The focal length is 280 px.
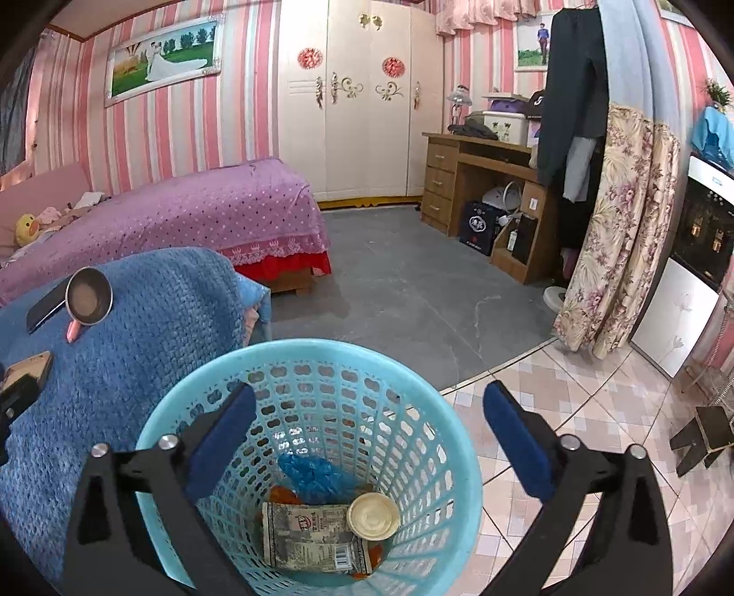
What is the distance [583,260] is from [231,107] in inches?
119.64

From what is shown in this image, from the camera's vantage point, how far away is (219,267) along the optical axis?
1.524 ft

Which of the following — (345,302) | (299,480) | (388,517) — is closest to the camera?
(388,517)

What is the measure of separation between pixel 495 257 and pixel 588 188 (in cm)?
76.2

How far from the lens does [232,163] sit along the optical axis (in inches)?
94.26

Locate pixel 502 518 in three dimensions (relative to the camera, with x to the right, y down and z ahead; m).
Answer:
(0.314, 0.507, 0.457)

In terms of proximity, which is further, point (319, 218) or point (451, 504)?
point (319, 218)

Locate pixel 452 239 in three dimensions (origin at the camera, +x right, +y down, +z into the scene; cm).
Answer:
(59.9, -43.8, 192.1)

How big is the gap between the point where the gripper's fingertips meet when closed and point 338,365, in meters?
0.134

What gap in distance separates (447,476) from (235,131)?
10.095 feet

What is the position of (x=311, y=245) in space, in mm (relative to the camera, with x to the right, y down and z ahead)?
(-215, -212, 1048)

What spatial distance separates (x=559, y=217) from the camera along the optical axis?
1205 millimetres

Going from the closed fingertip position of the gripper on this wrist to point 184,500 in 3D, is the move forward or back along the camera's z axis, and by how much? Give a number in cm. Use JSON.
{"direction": "back", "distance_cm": 8.7}

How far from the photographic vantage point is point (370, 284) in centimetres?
135.8

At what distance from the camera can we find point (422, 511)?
0.197m

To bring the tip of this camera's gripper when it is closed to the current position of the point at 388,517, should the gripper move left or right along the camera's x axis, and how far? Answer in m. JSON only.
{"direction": "right", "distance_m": 0.023}

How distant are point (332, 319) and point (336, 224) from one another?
121.1cm

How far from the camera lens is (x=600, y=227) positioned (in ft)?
2.182

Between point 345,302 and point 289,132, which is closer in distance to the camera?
point 345,302

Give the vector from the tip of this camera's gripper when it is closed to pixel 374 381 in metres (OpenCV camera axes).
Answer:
(0.005, 0.036, 0.119)

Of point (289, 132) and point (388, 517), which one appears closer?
point (388, 517)

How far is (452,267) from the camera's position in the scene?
1.552 m

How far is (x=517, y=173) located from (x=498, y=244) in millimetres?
470

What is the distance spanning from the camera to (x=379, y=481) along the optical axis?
0.310 meters

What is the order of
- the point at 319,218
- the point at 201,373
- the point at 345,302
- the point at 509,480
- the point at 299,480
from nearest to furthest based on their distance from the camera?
the point at 201,373
the point at 299,480
the point at 509,480
the point at 319,218
the point at 345,302

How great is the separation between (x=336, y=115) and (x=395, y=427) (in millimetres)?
2467

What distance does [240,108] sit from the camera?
6.947 ft
